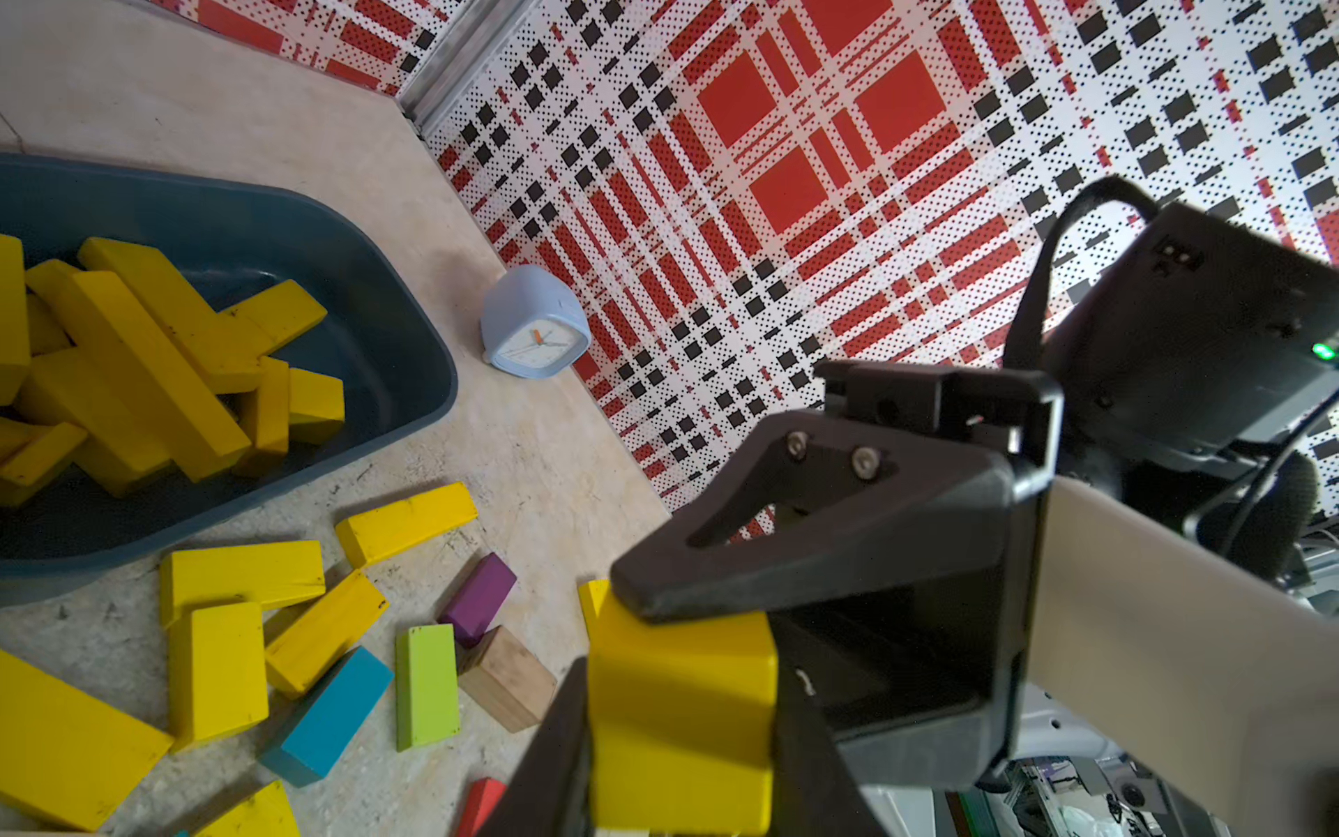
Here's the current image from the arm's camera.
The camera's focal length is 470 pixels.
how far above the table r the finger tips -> ~246 mm
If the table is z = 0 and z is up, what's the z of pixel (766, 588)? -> ~273 mm
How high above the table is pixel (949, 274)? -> ~438 mm
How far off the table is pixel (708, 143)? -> ~280 mm
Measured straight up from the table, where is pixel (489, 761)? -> ~0 mm
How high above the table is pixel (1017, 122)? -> ~552 mm
